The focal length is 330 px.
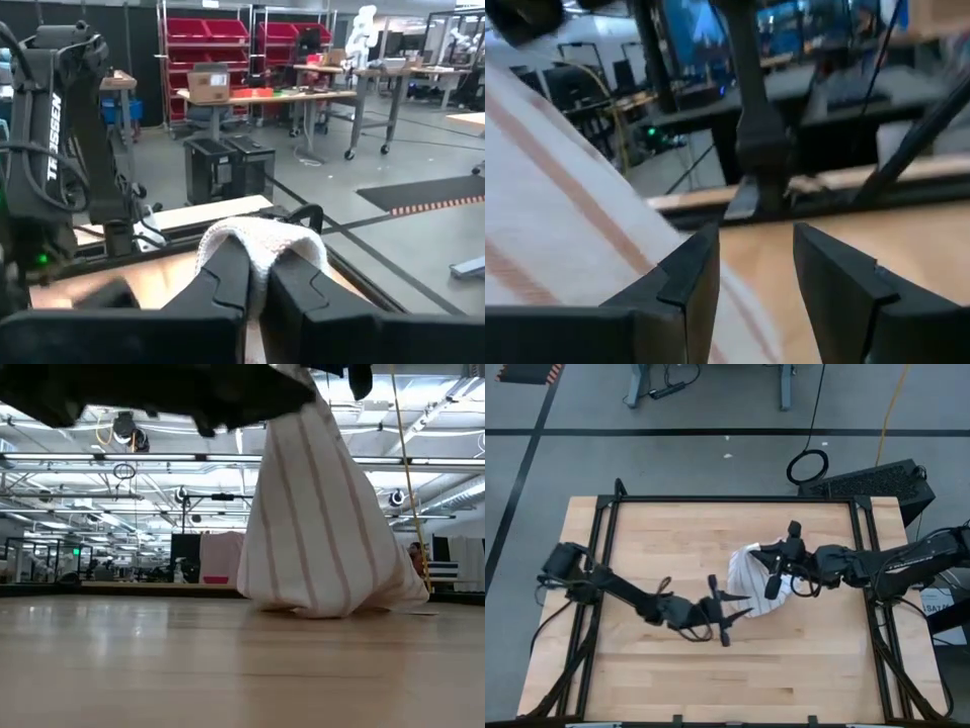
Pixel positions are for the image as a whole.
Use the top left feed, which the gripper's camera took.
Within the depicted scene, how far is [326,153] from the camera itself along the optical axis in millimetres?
3896

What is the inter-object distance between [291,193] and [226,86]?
3.617 feet

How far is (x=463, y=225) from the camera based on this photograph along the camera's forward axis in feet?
7.98

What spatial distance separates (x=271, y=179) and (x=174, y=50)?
2.72m

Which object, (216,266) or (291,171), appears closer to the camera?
(216,266)

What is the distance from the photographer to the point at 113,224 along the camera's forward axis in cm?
57.4

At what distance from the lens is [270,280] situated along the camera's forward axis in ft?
0.26

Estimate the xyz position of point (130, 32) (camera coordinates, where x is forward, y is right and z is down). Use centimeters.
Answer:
(420.2, -147.8, -198.0)

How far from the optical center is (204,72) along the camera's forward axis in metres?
2.86

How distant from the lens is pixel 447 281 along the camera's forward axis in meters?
1.87

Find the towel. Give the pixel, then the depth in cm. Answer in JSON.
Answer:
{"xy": [259, 241], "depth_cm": 9.1}

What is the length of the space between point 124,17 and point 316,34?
100.94 inches

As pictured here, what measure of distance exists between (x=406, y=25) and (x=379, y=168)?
2.79 meters

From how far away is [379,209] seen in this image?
8.624 ft

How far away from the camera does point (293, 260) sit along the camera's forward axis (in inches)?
3.17

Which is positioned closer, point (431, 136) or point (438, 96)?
point (431, 136)

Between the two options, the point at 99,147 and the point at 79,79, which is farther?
the point at 99,147

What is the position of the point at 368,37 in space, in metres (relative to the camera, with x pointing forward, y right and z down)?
(3.308, 1.239, -1.436)
